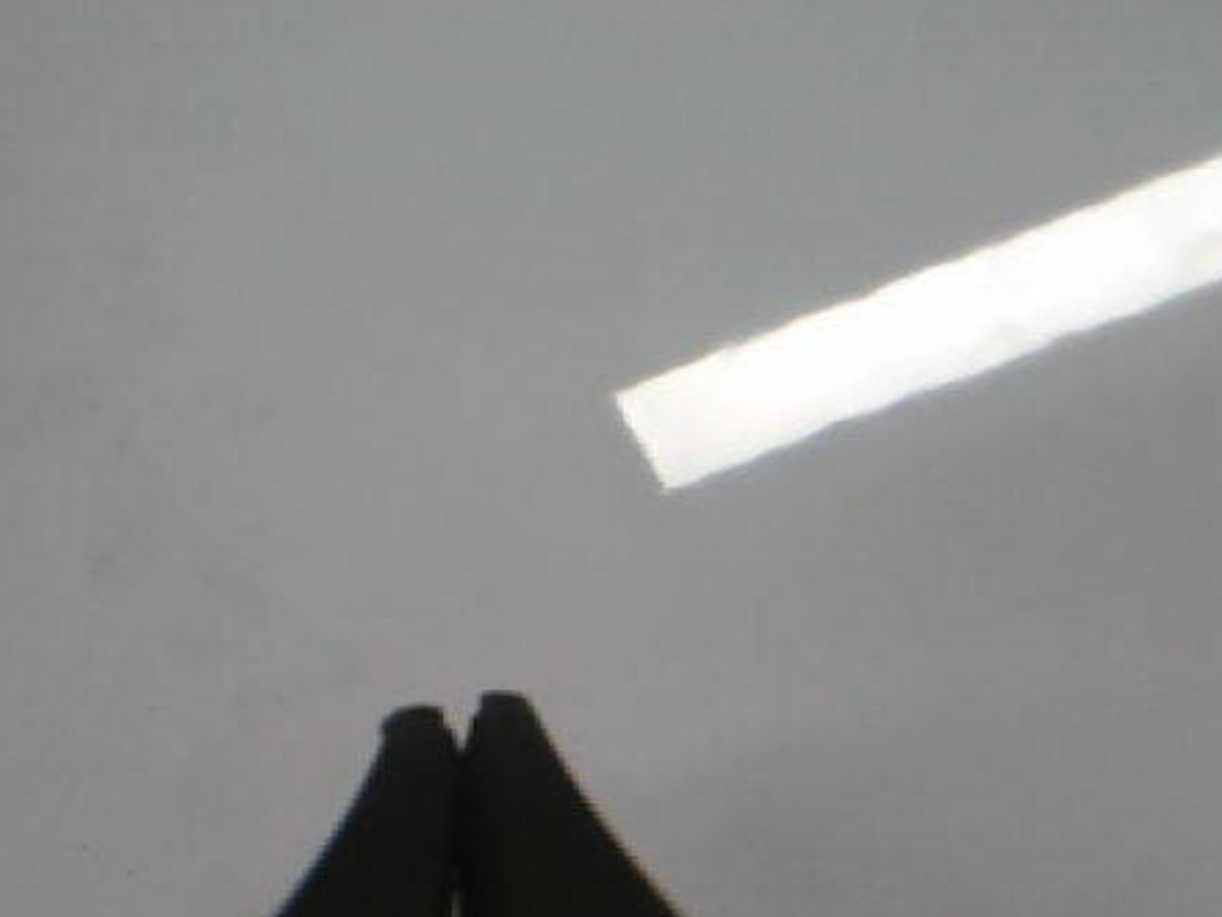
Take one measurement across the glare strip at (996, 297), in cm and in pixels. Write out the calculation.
Real span ≈ 2.4 cm
Opposite edges: (977, 249), (1020, 357)
Span in pixels = √((1020 - 977)² + (357 - 249)²) = 116 px
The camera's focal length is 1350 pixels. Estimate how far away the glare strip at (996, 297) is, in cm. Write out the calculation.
Depth = focal length · real span / span in pixels = 1350 · 2.4 / 116 = 27.9 cm
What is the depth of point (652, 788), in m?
0.262
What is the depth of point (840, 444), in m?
0.268
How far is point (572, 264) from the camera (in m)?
0.308
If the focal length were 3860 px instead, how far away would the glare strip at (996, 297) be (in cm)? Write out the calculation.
Depth = focal length · real span / span in pixels = 3860 · 2.4 / 116 = 79.9 cm
